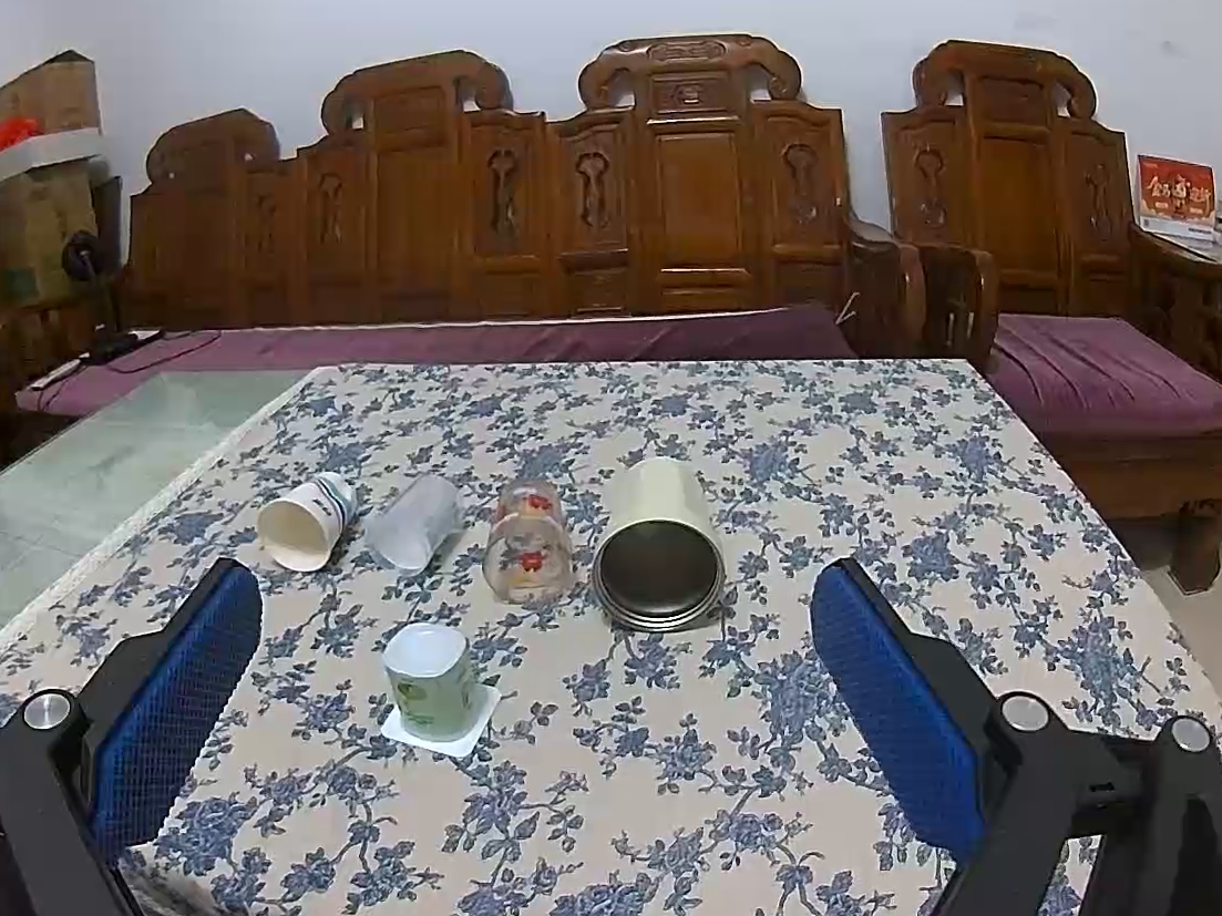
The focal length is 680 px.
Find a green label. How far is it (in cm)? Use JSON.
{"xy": [430, 676], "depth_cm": 35.6}
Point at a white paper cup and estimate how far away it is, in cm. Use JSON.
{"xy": [308, 518], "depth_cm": 54.6}
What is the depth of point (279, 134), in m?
1.797
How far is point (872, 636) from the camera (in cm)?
8.9
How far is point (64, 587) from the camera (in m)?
0.530
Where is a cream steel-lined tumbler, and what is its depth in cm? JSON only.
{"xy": [659, 546], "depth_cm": 47.6}
